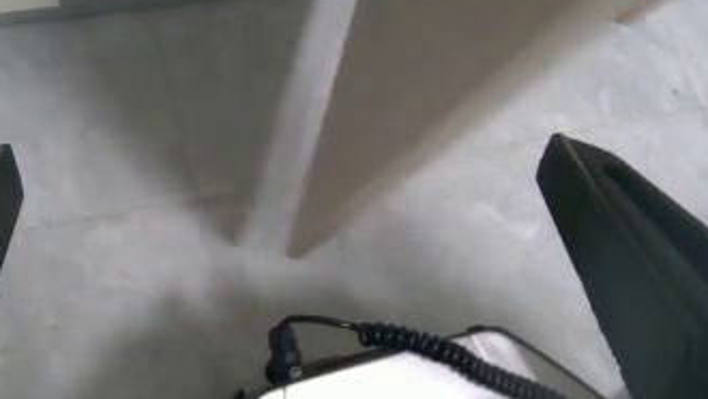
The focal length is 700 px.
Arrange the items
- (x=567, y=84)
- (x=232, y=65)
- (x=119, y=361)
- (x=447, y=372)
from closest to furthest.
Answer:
(x=447, y=372)
(x=119, y=361)
(x=232, y=65)
(x=567, y=84)

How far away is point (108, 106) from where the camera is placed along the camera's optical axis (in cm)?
79.5

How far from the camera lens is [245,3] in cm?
88.6

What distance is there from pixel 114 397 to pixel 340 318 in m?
0.270

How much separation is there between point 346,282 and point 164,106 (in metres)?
0.302

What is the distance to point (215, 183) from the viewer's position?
32.31 inches

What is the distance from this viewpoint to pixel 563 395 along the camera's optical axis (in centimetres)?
63.1

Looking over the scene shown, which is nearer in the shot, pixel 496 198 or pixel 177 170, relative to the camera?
pixel 177 170

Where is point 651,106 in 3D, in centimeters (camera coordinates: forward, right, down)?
(108.3, 41.6, -13.4)

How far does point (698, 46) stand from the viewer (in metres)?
1.135

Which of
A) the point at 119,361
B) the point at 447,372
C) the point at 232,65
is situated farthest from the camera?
the point at 232,65

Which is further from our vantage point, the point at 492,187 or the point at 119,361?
the point at 492,187

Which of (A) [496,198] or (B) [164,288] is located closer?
(B) [164,288]

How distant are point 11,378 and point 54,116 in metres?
0.296

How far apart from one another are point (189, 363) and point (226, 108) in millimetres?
307

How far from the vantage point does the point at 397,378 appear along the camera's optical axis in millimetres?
580

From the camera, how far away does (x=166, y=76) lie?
82.7 cm

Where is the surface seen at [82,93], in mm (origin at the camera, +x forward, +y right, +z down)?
(787, -317, -125)

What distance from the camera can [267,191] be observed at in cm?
83.9

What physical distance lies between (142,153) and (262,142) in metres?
0.147

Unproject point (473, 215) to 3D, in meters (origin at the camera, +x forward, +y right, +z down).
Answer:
(0.931, 0.147, 0.020)

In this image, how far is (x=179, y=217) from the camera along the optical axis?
791 millimetres

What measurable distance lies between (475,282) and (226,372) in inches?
13.06
